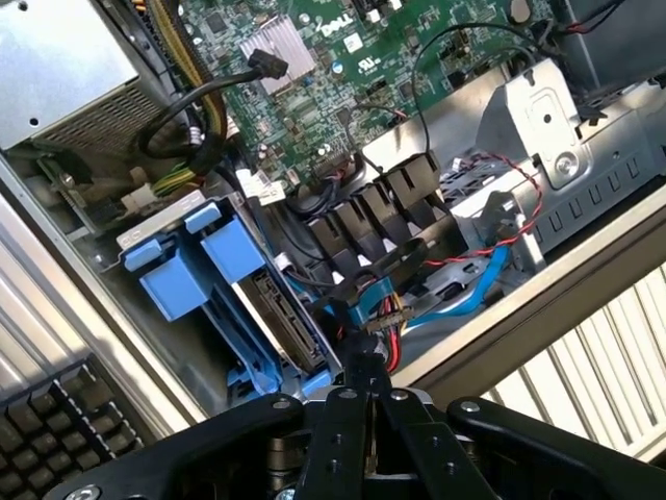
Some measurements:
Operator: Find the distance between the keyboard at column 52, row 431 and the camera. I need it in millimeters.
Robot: approximately 311 mm
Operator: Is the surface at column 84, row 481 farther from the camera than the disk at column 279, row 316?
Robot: nope
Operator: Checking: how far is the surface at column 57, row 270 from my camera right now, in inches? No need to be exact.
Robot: approximately 13 in
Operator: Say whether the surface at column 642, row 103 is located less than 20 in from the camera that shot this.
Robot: yep
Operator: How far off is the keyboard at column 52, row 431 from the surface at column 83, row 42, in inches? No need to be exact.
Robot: approximately 11 in
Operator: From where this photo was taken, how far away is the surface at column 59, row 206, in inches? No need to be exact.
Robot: approximately 7 in
